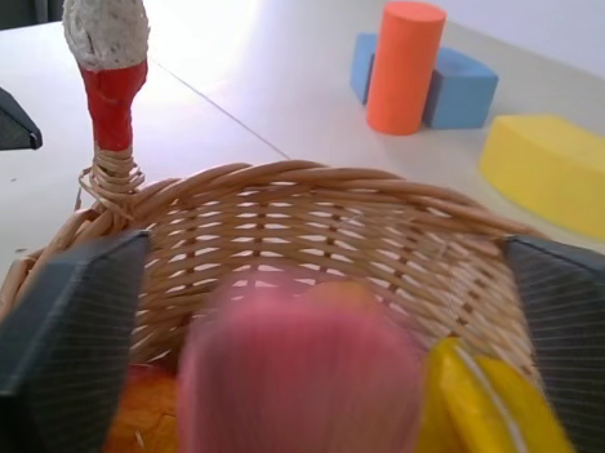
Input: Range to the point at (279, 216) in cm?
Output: ~22.1 centimeters
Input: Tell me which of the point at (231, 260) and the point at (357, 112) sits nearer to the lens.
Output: the point at (231, 260)
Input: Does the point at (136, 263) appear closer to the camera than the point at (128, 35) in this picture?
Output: yes
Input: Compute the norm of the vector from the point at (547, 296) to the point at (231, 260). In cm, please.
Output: ~15.2 centimeters
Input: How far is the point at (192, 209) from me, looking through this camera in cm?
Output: ~20.0 centimeters
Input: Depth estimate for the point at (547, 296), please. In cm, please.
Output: ~8.9 centimeters
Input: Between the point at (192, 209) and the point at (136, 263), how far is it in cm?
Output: ~10.4 centimeters
